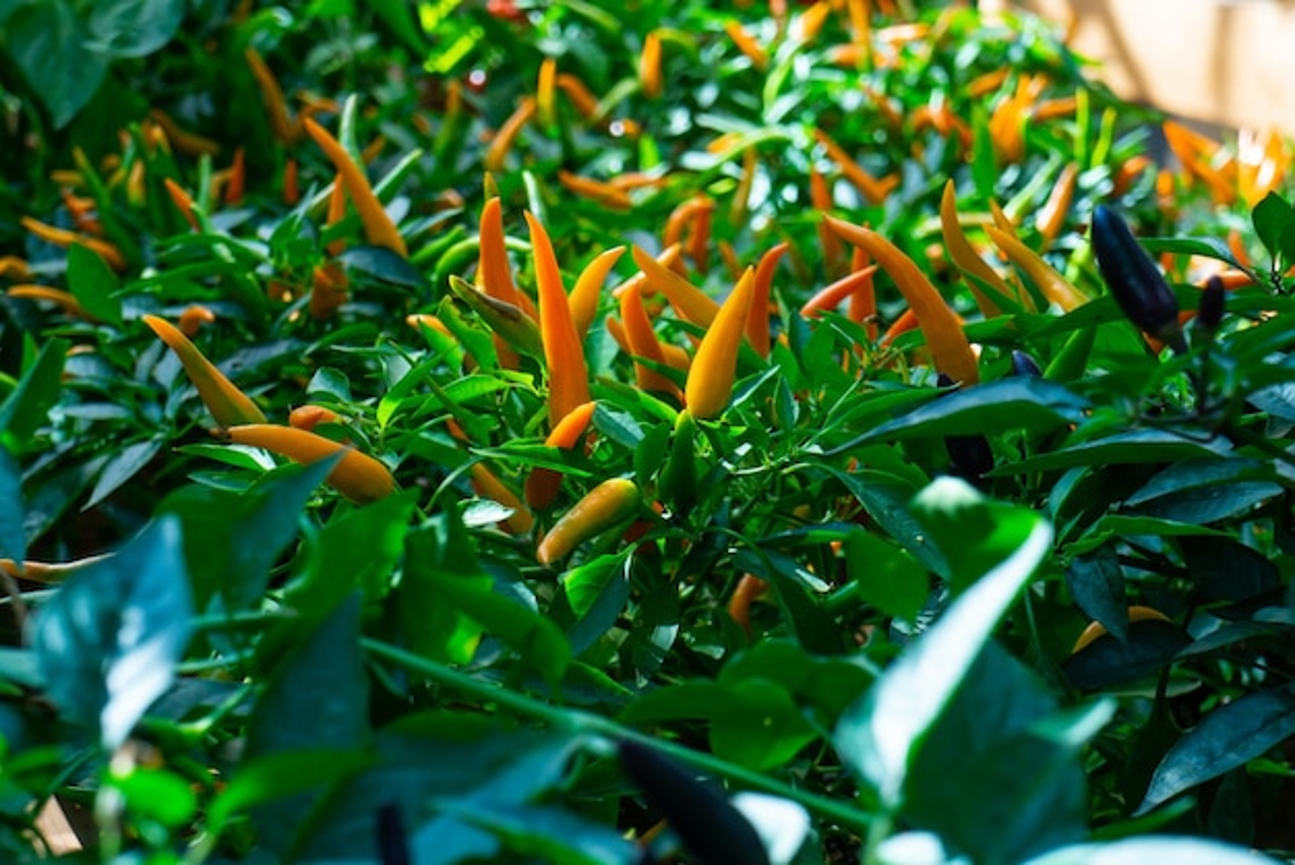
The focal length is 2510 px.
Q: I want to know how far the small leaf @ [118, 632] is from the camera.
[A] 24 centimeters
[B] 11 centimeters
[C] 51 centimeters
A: C
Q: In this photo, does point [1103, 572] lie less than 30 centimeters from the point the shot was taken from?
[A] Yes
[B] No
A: B
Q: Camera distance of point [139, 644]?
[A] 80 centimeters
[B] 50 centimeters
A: B
